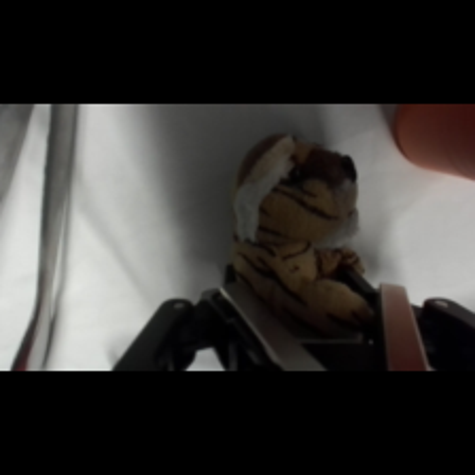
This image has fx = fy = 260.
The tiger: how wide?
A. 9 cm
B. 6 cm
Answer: B. 6 cm
